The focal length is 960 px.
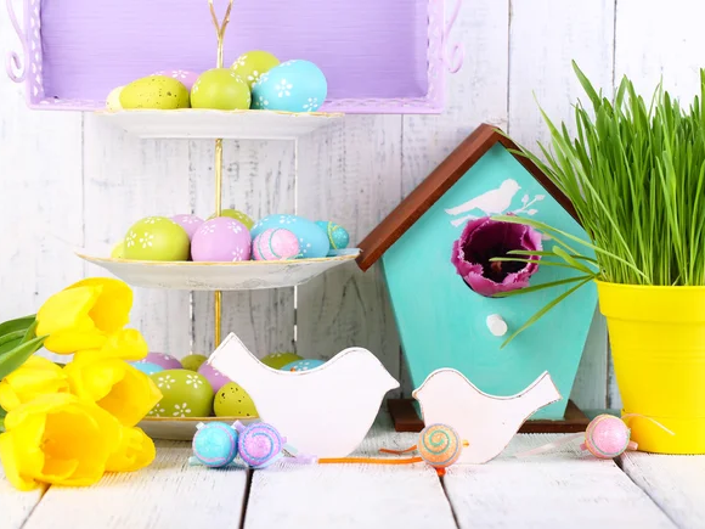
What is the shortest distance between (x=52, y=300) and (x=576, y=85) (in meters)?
0.77

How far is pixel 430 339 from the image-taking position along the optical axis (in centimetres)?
120

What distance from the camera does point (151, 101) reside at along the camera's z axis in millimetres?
1060

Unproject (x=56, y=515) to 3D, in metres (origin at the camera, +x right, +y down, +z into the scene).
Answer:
(-0.26, 0.22, 0.85)

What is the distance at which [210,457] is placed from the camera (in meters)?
0.98

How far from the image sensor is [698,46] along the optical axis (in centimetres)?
134

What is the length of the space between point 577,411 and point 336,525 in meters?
0.53

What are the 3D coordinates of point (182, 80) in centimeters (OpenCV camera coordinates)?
(-20, -22, 113)

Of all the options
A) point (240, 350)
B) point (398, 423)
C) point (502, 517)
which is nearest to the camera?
point (502, 517)

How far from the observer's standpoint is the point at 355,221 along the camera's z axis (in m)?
1.35

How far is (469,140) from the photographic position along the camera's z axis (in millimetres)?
1250

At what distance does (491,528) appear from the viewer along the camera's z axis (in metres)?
0.82

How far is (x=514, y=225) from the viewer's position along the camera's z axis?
1.18 m

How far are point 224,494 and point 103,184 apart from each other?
59 centimetres

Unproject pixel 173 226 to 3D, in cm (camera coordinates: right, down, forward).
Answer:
(-20, -4, 107)

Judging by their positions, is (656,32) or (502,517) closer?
(502,517)

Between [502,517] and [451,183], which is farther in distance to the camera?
[451,183]

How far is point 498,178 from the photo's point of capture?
3.93 feet

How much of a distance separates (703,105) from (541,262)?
24cm

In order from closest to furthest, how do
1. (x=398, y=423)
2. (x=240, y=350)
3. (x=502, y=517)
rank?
(x=502, y=517) → (x=240, y=350) → (x=398, y=423)

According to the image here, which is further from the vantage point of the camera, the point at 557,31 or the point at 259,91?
the point at 557,31

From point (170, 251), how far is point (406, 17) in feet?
1.62

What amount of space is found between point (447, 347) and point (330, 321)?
0.74 feet
